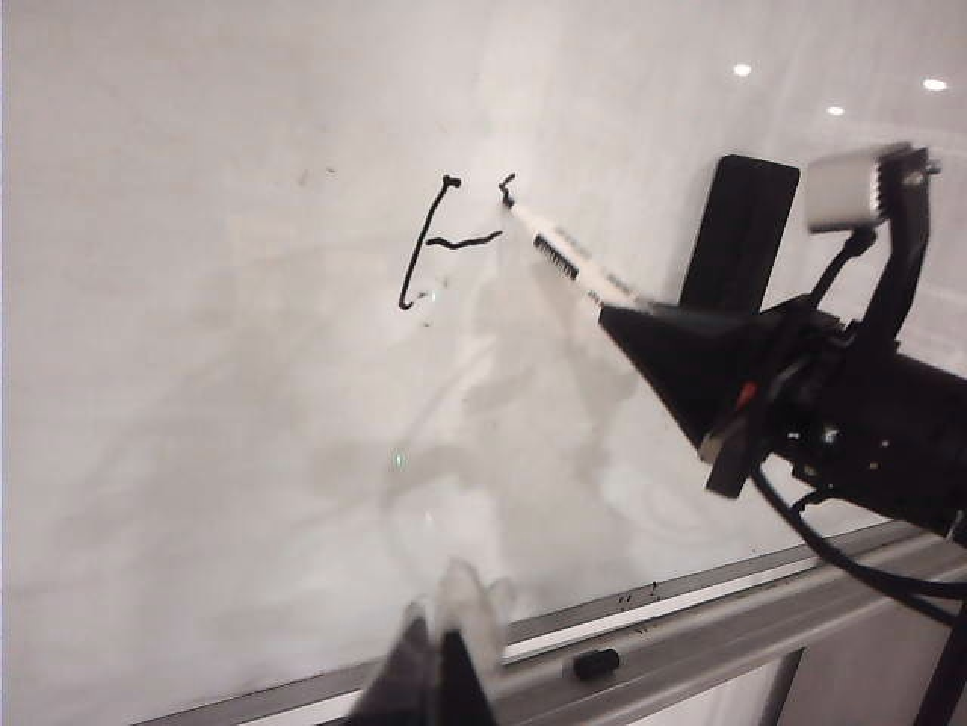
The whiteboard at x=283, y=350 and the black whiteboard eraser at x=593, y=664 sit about 332 millimetres from each other.
